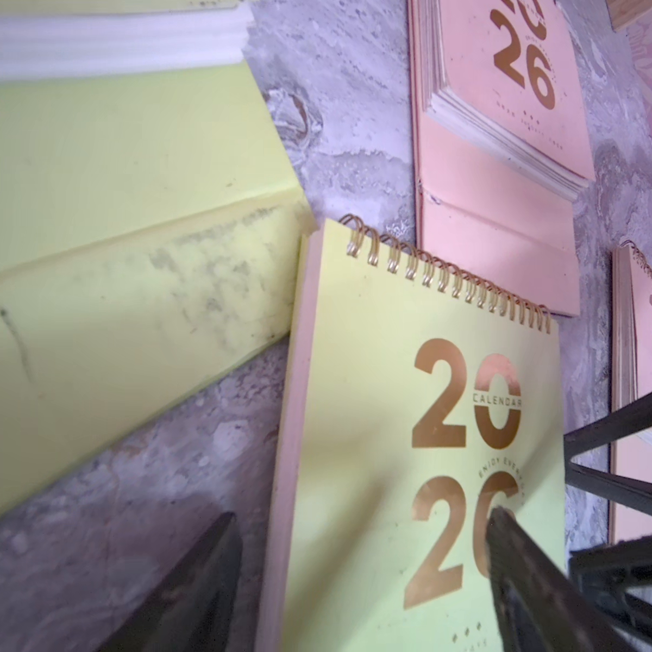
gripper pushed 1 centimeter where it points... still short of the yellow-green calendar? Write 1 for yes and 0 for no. 1
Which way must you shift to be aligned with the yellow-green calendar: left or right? right
